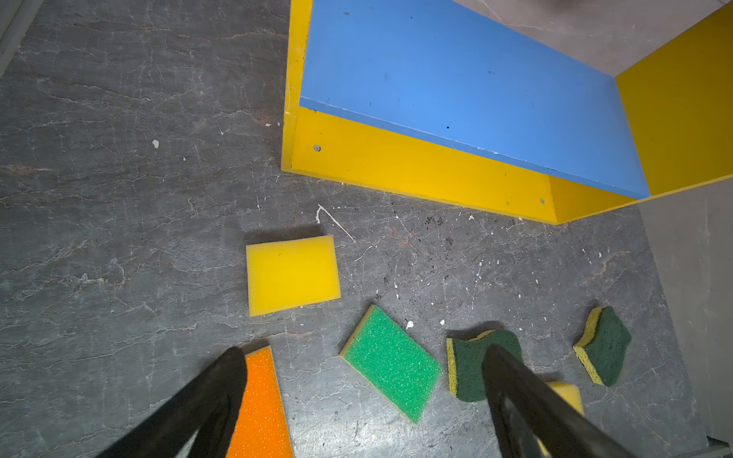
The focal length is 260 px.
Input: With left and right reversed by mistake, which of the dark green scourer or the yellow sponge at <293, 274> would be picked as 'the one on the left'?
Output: the dark green scourer
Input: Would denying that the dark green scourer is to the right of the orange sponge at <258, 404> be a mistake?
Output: yes
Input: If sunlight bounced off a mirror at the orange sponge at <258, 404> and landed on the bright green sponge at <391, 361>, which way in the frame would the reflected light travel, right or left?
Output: right
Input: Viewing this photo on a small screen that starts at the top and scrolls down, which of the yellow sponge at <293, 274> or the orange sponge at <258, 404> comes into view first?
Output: the yellow sponge
